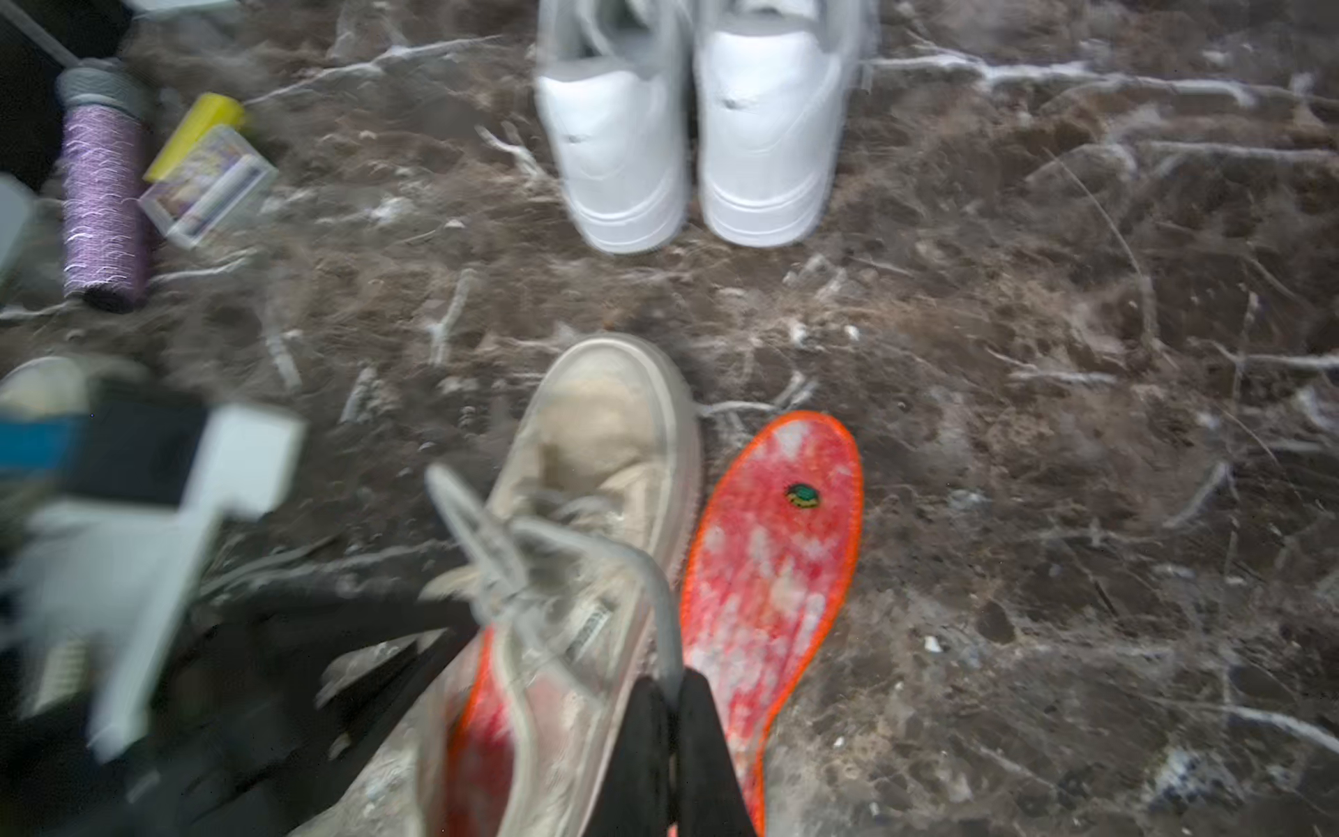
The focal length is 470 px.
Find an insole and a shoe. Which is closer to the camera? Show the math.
Insole: pixel (774, 553), depth: about 23.6 cm
Shoe: pixel (611, 77), depth: about 21.3 cm
Comparison: 21.3 < 23.6
Closer to the camera: shoe
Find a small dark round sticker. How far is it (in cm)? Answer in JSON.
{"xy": [802, 495], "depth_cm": 24.6}
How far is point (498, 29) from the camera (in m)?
0.401
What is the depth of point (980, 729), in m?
0.213
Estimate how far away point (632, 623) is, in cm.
20.5
